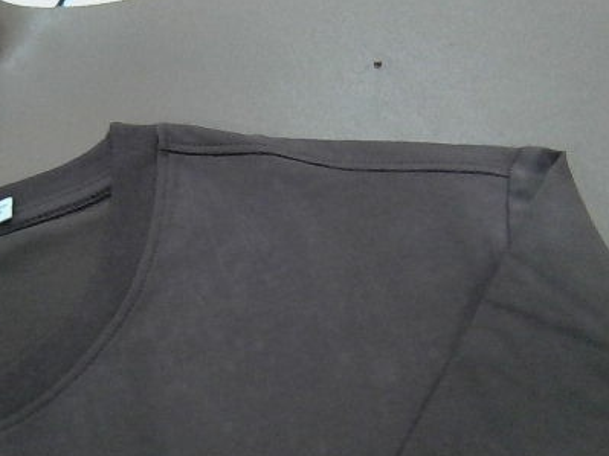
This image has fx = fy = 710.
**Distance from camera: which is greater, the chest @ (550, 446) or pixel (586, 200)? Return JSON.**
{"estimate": "pixel (586, 200)"}

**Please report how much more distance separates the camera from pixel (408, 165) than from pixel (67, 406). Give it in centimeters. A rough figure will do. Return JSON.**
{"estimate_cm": 4}

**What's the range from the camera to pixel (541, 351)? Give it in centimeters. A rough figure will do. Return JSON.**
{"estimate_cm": 22}

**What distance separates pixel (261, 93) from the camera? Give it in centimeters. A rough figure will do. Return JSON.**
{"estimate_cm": 29}

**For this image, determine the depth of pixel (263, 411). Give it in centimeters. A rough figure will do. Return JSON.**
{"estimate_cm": 22}

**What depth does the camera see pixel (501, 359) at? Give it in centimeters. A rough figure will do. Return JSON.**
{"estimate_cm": 22}

